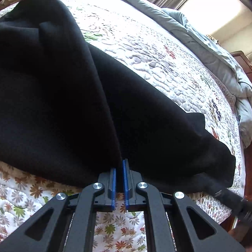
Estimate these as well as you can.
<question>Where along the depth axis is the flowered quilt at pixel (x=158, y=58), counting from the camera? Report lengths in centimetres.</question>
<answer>25.8 cm</answer>
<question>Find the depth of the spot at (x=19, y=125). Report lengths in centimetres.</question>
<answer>8.0 cm</answer>
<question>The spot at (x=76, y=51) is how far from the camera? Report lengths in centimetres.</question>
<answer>9.2 cm</answer>
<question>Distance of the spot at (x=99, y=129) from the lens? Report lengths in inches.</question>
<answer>4.0 in</answer>
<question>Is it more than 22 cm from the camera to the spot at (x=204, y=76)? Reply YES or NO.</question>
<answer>YES</answer>
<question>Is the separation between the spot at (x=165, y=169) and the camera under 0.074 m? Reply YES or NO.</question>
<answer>NO</answer>
